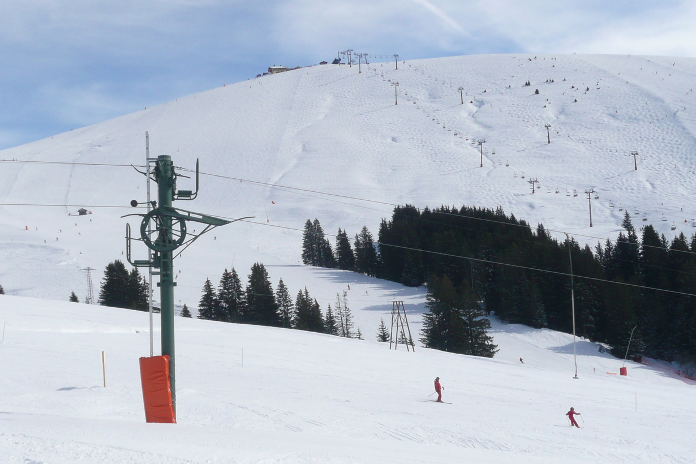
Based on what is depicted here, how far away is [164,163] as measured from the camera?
15.9 metres

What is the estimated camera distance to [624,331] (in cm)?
5086

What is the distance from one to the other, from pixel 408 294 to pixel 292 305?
1380 centimetres

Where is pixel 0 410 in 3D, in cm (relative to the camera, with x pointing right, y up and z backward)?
(-787, -405, -1561)

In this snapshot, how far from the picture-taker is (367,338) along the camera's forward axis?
55.9 metres

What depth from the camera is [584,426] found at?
19587mm

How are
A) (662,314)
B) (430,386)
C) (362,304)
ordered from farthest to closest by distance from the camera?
(362,304) > (662,314) > (430,386)

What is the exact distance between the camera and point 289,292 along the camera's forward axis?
67769 millimetres

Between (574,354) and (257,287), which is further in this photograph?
(257,287)

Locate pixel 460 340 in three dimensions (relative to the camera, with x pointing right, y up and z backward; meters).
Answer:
(8.32, -8.03, -49.77)

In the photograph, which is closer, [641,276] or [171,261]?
[171,261]

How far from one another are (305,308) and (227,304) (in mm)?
7603

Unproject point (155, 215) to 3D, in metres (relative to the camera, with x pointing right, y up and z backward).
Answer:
(-4.45, 0.37, -15.99)

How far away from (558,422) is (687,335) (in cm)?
3746

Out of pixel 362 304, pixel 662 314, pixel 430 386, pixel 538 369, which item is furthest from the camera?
pixel 362 304

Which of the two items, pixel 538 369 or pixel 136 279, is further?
pixel 136 279

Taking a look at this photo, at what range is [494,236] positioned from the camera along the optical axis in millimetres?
72523

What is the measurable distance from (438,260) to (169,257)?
56738mm

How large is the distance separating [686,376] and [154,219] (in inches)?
1754

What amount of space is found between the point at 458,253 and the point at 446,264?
1.75m

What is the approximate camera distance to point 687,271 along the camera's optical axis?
55.3m

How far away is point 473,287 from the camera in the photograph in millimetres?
64674

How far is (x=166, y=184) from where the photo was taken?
15940 millimetres
